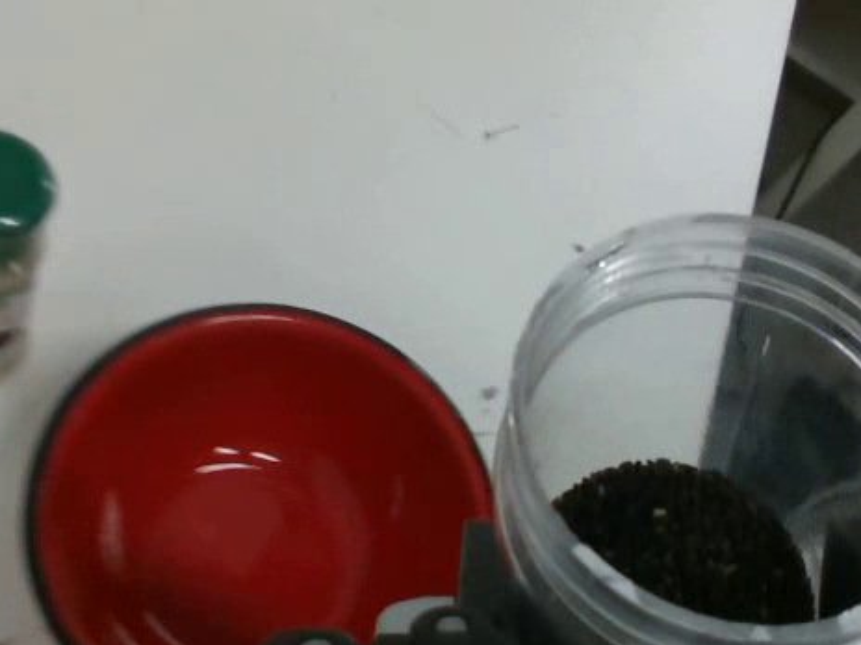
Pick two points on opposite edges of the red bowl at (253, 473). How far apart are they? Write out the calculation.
True size ≈ 15.0 cm
Edge pixels: (41, 601), (437, 388)
Size in pixels = sqrt((437 - 41)^2 + (601 - 388)^2) = 450 px
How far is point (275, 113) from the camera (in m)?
0.499
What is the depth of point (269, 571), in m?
0.416
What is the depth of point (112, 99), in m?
0.468
